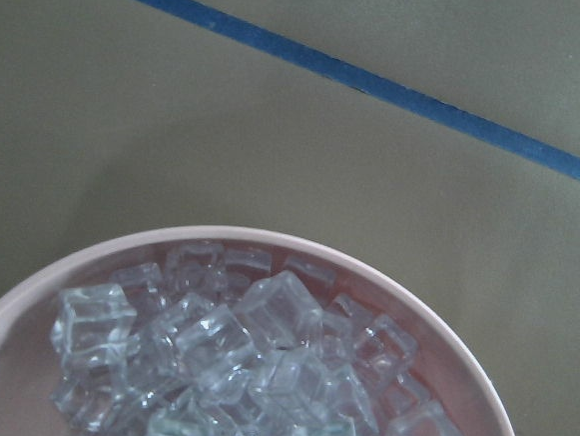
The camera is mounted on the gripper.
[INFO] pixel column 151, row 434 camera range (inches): 6.3
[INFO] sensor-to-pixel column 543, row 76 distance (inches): 8.9
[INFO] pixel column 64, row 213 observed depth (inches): 9.2
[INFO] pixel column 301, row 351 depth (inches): 6.8
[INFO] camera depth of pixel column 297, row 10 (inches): 8.8
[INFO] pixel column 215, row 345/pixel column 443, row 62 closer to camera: pixel column 215, row 345
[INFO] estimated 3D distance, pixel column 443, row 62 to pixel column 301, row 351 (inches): 6.0
